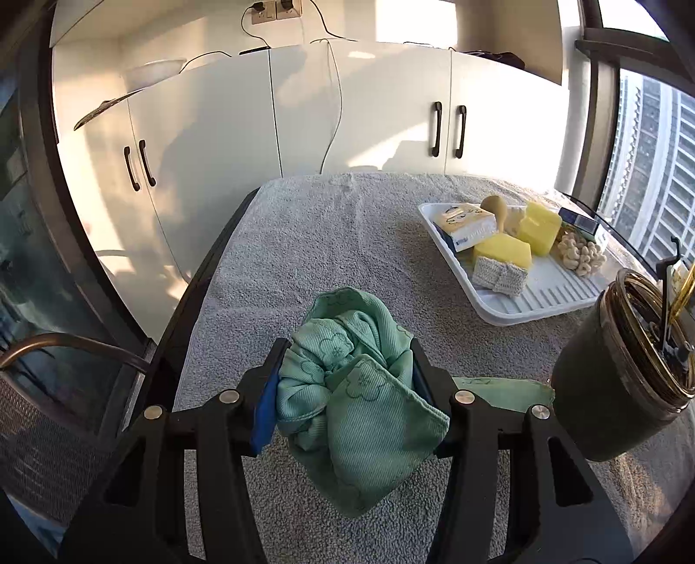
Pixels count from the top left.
**For this image, determine the depth of the white tray located at (542, 300).**
215 mm

**Tell me the distance between the camera and the bunched green microfiber cloth located at (347, 390).**
81 mm

**What's the camera's distance to the knitted cloth located at (498, 275)?**
218 mm

**If I'm looking through this camera, how far away is point (384, 174)?**
489 mm

